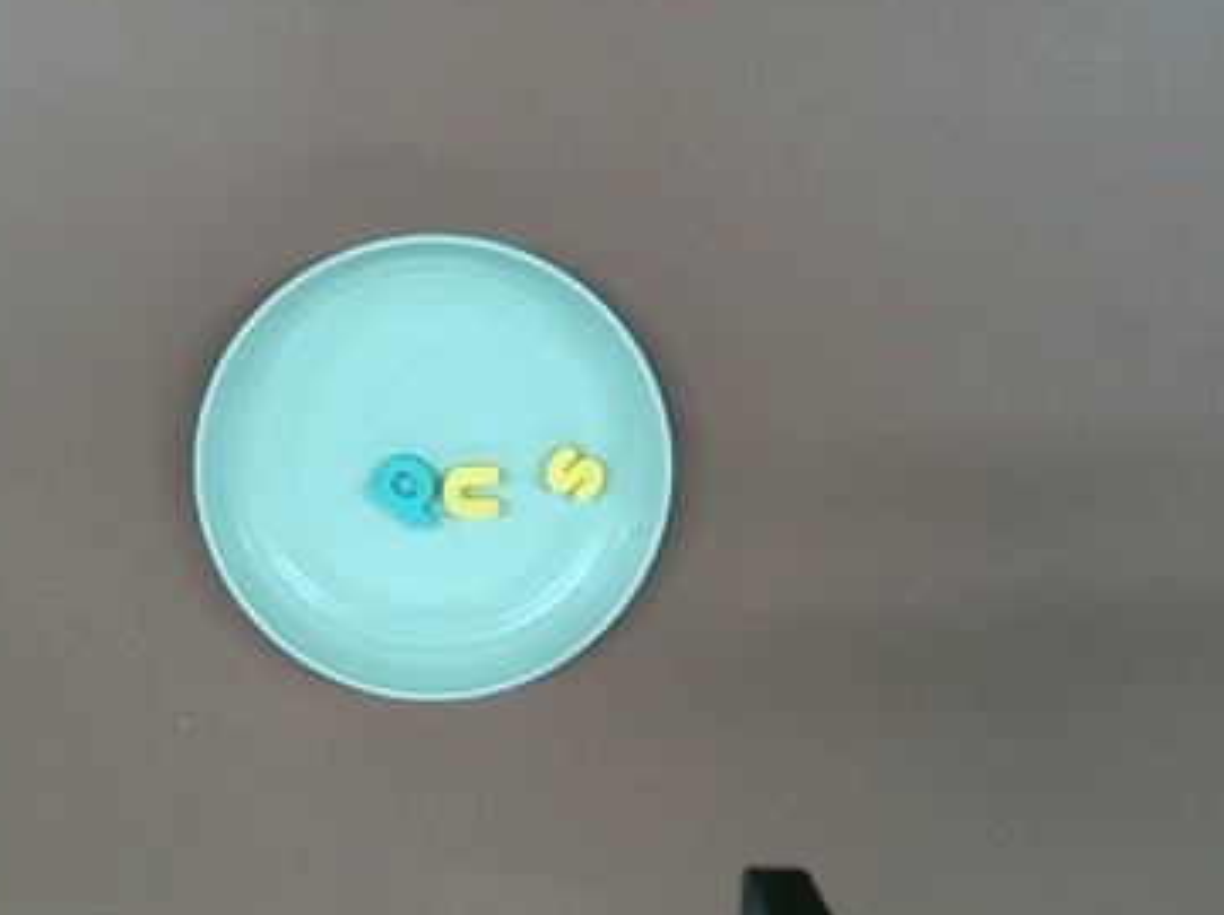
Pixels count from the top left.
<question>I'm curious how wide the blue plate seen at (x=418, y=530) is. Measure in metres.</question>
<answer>0.198 meters</answer>
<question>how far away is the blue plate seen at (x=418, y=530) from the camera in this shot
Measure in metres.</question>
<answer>0.570 meters</answer>
